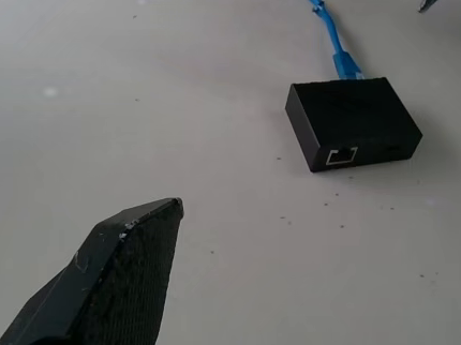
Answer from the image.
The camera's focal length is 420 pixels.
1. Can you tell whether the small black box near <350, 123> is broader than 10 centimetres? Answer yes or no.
no
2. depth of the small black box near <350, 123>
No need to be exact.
21 centimetres or so.
